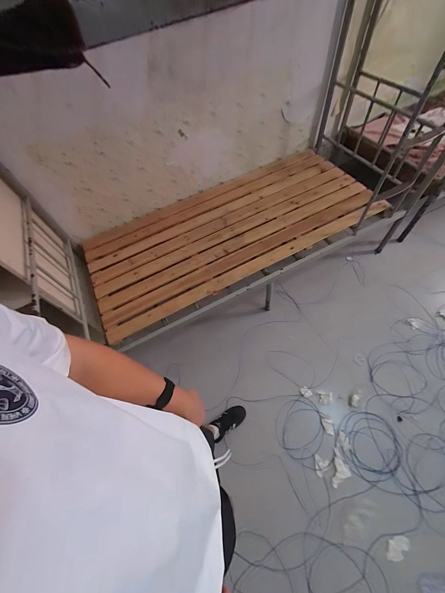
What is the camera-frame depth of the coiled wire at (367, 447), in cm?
121.9
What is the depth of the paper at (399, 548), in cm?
103.6
